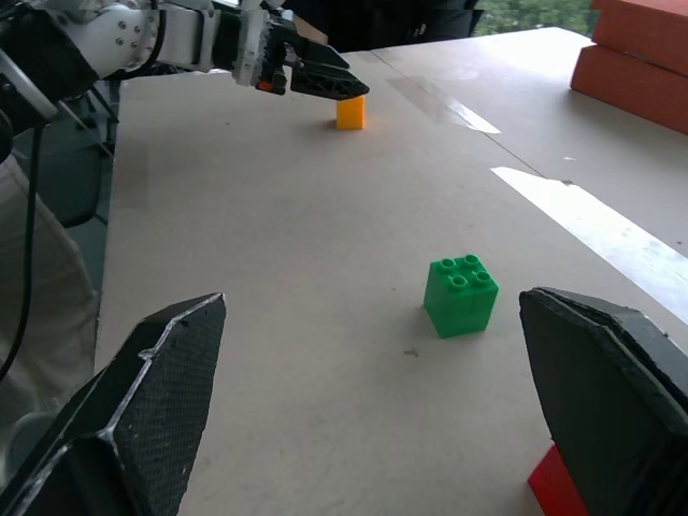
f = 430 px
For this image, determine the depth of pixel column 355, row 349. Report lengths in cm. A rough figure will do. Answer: 25
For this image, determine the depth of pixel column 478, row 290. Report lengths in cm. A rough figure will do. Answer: 24
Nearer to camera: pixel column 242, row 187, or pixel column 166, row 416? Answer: pixel column 166, row 416
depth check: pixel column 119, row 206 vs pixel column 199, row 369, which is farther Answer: pixel column 119, row 206
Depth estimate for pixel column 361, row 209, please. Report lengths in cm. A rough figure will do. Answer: 36
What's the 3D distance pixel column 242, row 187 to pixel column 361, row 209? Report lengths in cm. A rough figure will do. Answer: 11
